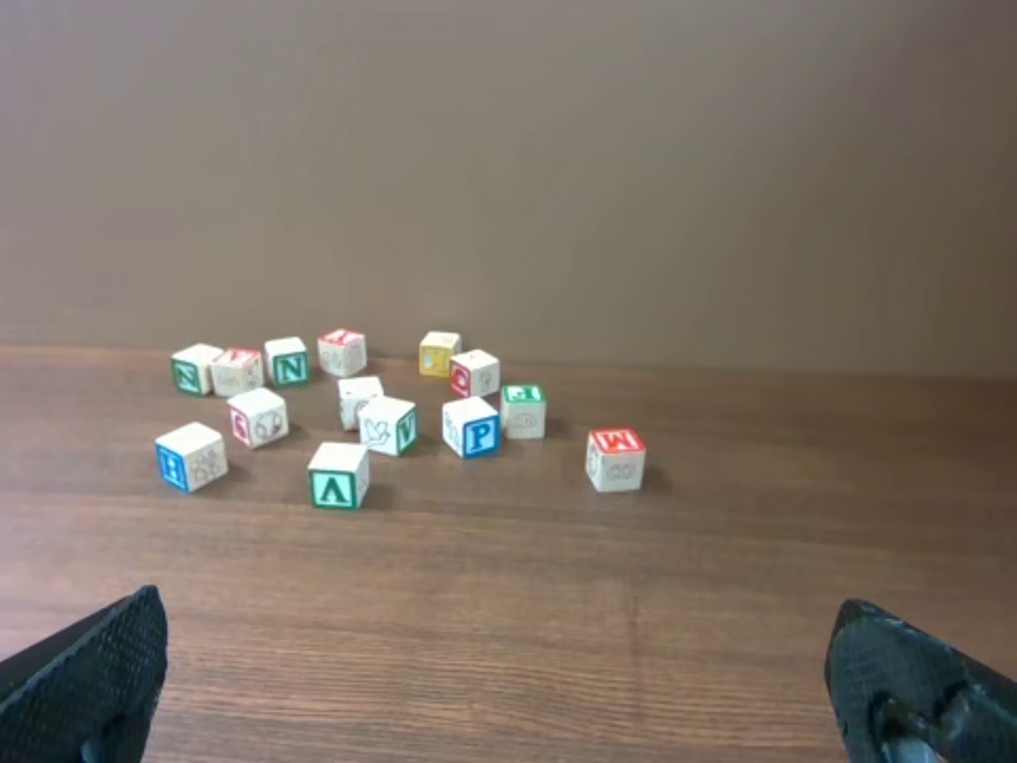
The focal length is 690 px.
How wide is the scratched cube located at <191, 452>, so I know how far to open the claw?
approx. 4.3 centimetres
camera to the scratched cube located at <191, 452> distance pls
approx. 43.0 centimetres
